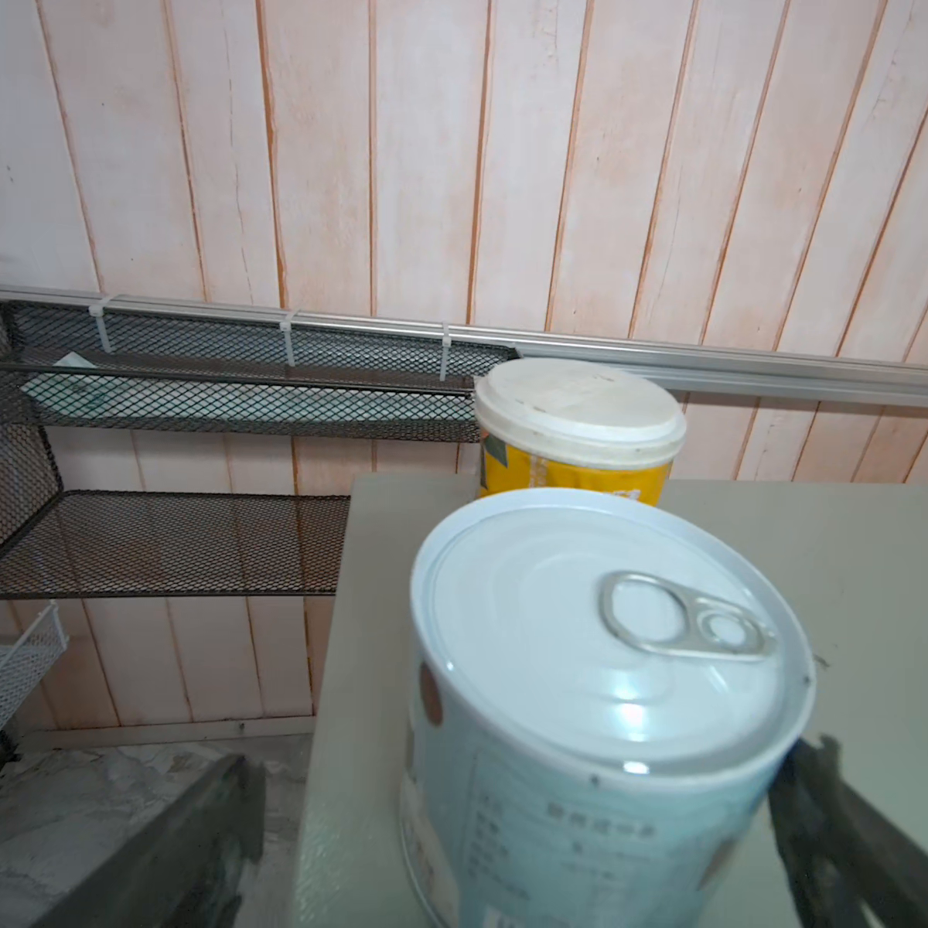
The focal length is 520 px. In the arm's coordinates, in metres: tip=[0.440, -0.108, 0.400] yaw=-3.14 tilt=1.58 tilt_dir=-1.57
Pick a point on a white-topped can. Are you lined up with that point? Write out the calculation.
White-topped can: pixel (611, 707)
Going straight down, the gripper lands at: (505, 779)
Error right in the picture ≈ 0.014 m
Error up in the picture ≈ -0.005 m (measured in the arm's xy plane; from this camera angle, the point appears above the landing spot)
Picture right, in the arm's axes = (cos(yaw), sin(yaw)) = (cos(-3.14), sin(-3.14)) = (-1.000, -0.002)
Picture up, in the arm's axes = (-sin(yaw), cos(yaw)) = (0.002, -1.000)
Move = error right × picture right + error up × picture up = 0.014 × (-1.000, -0.002) + (-0.005) × (0.002, -1.000) = (-0.014, 0.005) m
New position = tip + move = (0.440, -0.108) + (-0.014, 0.005) = (0.426, -0.103) m
Length of the move = √((-0.014)² + 0.005²) = 0.015 m
Lined up (within 0.02 m)? 0.015 < 0.02, so yes
